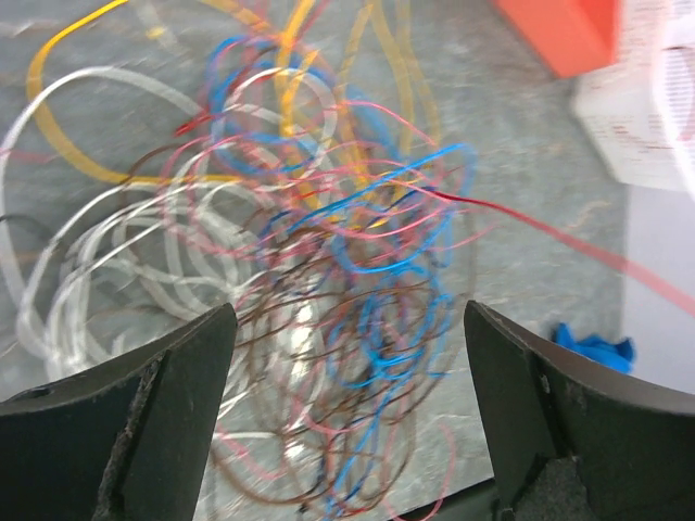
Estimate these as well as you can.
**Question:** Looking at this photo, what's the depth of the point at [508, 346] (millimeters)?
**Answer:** About 106 millimeters.

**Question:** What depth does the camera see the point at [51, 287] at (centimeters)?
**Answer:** Maybe 18.7 centimeters.

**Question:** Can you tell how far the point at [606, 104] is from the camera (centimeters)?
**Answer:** Depth: 49.0 centimeters.

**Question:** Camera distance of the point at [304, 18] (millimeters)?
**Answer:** The depth is 273 millimeters.

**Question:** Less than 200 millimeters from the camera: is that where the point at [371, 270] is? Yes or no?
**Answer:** No

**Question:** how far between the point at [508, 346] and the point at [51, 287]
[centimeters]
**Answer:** Close to 19.2 centimeters.

